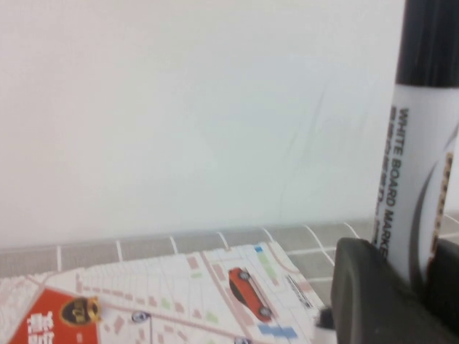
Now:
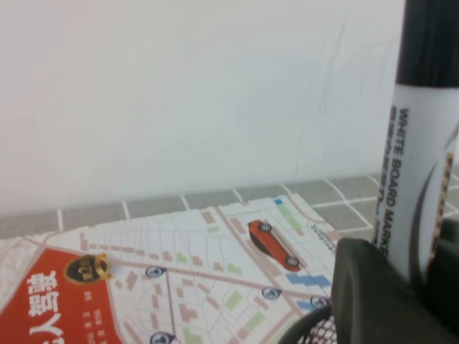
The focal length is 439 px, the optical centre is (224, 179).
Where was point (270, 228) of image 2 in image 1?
[248, 276]
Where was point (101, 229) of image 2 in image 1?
[95, 271]
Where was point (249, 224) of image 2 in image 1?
[229, 271]
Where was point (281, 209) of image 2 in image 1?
[260, 257]
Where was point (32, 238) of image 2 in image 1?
[33, 277]
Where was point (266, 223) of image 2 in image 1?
[245, 271]
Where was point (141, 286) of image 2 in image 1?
[127, 331]
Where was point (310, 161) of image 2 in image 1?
[292, 210]
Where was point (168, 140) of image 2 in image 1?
[161, 189]
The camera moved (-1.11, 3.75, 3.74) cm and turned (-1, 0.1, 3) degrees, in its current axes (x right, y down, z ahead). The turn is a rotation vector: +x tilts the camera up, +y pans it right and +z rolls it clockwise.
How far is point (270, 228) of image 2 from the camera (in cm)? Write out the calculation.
Match in image 1: (248, 276)
Lens distortion: small
With the camera's turn undone = (248, 276) rotated by (1, -0.1, -3) degrees = (252, 267)
Disparity in y = 267 − 228 = 39 px
Pixels from centre = 267 − 179 = 88 px
Depth = (focal length × move down − pixels from centre × move ahead) ÷ disparity = (439 × 3.75 − 88 × 3.74) ÷ 39 = (1646.25 − 329.12) ÷ 39 = 1317.13 ÷ 39 = 33.8 cm
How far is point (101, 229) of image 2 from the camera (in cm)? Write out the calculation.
Match in image 1: (95, 271)
Lens distortion: small
With the camera's turn undone = (95, 271) rotated by (1, -0.1, -3) degrees = (99, 270)
Disparity in y = 270 − 229 = 41 px
Pixels from centre = 270 − 179 = 91 px
Depth = (focal length × move down − pixels from centre × move ahead) ÷ disparity = (439 × 3.75 − 91 × 3.74) ÷ 41 = (1646.25 − 340.34) ÷ 41 = 1305.91 ÷ 41 = 31.9 cm
